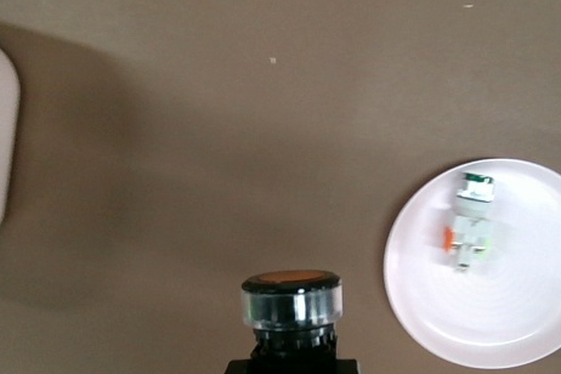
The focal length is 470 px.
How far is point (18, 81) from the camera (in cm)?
42.0
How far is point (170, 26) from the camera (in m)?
0.407
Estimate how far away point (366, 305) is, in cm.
43.0
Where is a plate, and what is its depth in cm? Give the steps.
Pixel: (503, 315)
Opposite edges: (496, 159), (496, 367)
Apparent size = 367 - 159 = 208 px
True size ~ 18.2 cm
Distance = focal length * true size / apparent size = 470 * 18.2 / 208 = 41.1 cm
